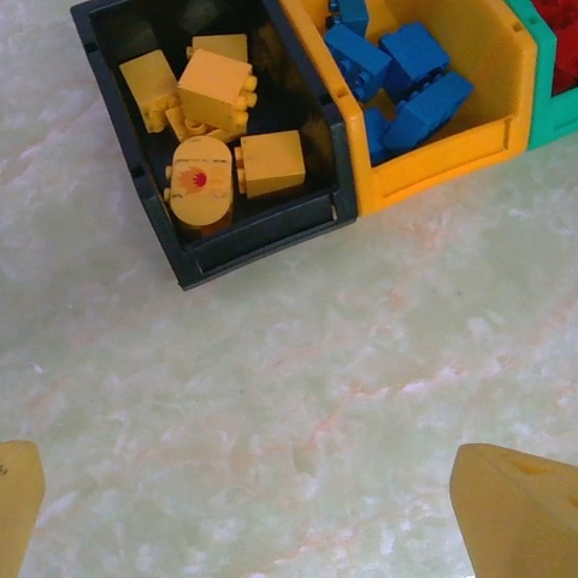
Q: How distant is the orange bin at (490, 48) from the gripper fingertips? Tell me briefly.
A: 30.5 centimeters from the fingertips.
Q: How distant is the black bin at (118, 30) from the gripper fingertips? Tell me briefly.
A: 29.8 centimeters from the fingertips.
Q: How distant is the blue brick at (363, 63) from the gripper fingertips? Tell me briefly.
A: 30.2 centimeters from the fingertips.
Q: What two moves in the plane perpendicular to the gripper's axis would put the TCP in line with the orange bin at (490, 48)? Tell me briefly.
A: You'd move 14.8 centimeters right and 6.1 centimeters up.
